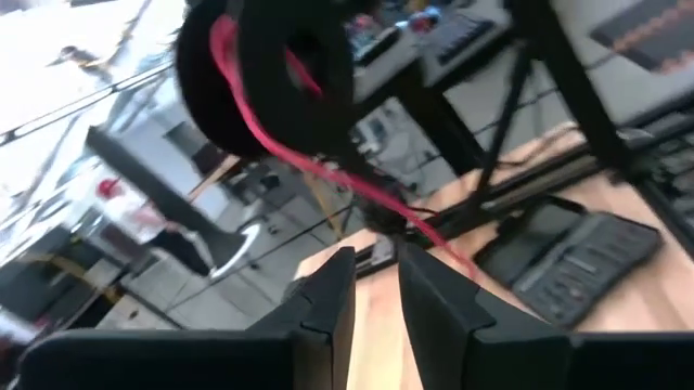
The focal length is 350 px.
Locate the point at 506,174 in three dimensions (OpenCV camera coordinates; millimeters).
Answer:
(299, -45, 666)

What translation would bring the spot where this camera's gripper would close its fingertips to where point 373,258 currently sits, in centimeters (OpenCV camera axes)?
(4.1, 11.0, 64.5)

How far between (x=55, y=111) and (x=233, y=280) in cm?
243.2

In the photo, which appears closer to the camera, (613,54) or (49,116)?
(613,54)

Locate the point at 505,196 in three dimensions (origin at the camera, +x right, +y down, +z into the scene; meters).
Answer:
(0.273, -0.003, 0.613)

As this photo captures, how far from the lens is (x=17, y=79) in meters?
3.199

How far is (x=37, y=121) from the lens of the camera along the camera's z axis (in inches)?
130.47

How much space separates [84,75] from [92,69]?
105 mm

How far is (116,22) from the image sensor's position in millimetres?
3709

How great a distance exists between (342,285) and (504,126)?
50.9cm

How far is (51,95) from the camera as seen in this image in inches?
135.73

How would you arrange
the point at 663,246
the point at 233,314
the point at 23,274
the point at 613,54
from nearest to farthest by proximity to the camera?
the point at 663,246 < the point at 613,54 < the point at 23,274 < the point at 233,314

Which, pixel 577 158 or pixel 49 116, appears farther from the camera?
pixel 49 116

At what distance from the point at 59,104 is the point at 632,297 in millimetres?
4579

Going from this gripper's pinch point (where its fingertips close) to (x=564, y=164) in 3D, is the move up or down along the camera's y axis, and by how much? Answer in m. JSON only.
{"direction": "up", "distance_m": 0.075}

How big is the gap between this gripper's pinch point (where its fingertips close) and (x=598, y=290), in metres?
0.395

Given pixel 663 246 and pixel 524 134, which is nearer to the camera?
pixel 663 246

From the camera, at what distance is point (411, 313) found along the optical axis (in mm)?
92

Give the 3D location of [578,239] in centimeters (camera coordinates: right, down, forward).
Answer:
(29.2, 5.3, 44.4)

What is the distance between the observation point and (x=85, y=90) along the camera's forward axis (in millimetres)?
3641

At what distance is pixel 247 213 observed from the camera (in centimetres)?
377.2

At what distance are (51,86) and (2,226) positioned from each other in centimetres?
144.9

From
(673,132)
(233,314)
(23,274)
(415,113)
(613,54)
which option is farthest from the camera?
(233,314)

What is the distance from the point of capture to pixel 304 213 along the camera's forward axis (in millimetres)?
3626

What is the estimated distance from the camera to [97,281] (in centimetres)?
247.5

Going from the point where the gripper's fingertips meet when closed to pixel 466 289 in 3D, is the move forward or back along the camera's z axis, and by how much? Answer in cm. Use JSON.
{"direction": "back", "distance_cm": 3.7}

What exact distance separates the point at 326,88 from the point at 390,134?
8.588 ft
